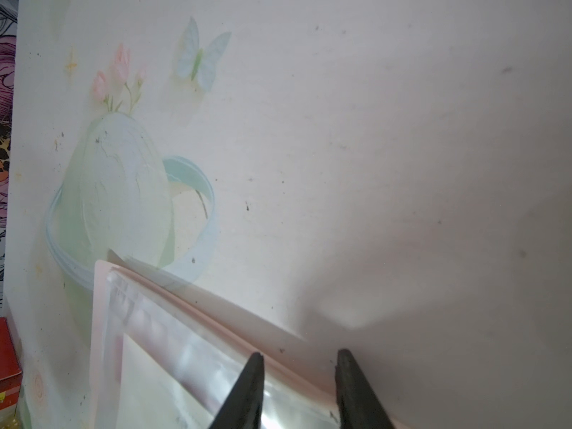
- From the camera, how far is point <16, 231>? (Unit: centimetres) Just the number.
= 34
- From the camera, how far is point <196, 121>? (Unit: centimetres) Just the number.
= 15
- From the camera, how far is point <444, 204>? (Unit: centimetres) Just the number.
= 8
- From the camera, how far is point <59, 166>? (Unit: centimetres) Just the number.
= 26
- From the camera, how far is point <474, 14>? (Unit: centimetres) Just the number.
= 8
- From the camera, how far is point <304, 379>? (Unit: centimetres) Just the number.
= 11
